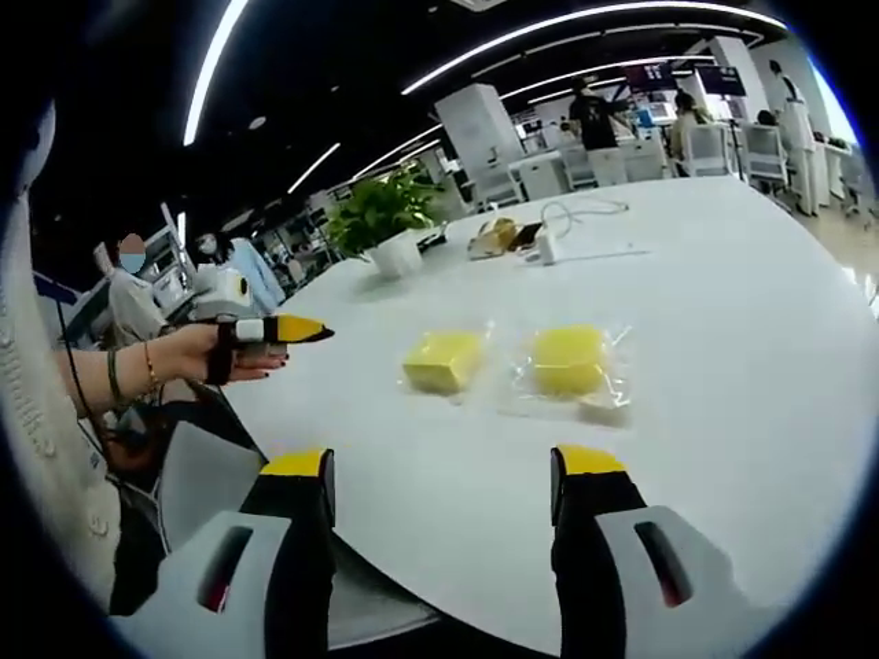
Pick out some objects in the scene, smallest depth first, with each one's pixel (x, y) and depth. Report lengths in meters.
yellow sponge: [567, 360]; 0.270 m
yellow sponge: [448, 363]; 0.353 m
white power adapter: [548, 247]; 0.520 m
potted green plant: [378, 221]; 0.765 m
white chair: [580, 172]; 2.519 m
white chair: [492, 184]; 3.219 m

